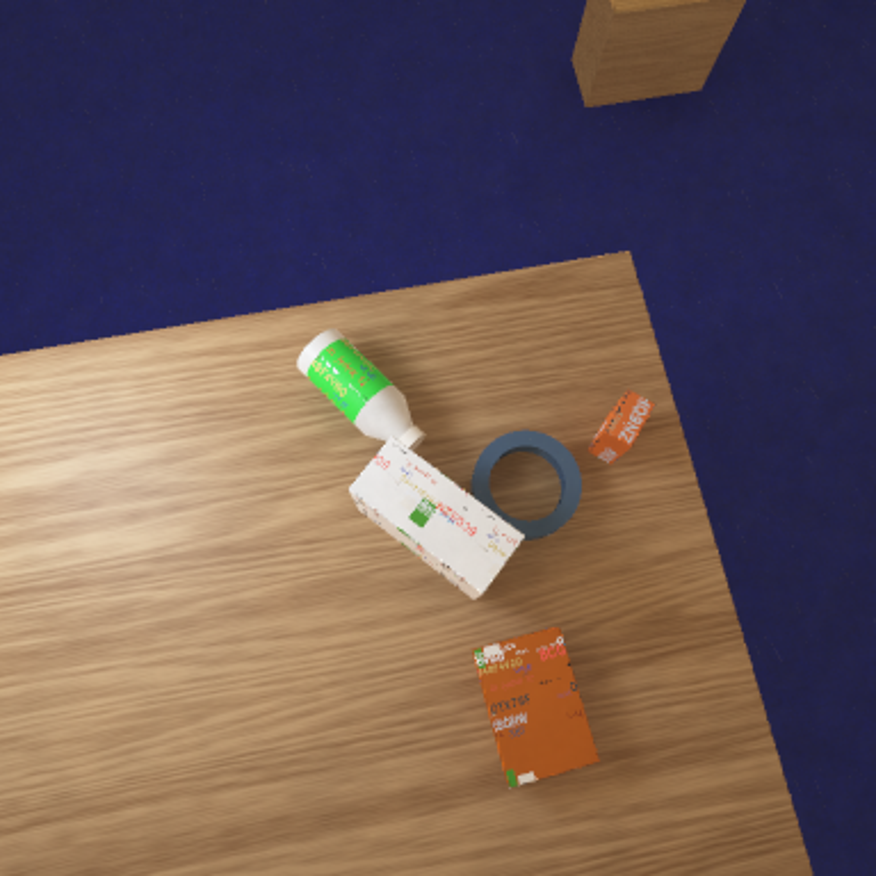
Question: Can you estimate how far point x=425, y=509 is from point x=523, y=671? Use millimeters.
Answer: 180

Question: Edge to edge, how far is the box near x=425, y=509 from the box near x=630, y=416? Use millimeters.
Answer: 132

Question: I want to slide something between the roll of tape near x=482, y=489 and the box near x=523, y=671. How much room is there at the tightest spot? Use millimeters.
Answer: 86

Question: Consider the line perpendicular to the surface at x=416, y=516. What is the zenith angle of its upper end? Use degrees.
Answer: 0

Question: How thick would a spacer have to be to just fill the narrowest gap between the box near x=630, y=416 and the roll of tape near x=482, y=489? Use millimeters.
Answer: 23

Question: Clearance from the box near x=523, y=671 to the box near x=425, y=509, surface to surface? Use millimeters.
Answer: 44

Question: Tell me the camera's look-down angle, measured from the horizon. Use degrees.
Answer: 75

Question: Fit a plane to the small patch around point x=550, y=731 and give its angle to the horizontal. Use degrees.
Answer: 0

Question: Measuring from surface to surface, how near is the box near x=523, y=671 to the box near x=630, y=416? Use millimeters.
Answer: 176

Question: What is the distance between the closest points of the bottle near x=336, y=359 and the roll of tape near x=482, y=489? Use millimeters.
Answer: 58

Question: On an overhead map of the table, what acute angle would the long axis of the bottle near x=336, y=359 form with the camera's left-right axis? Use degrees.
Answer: 45

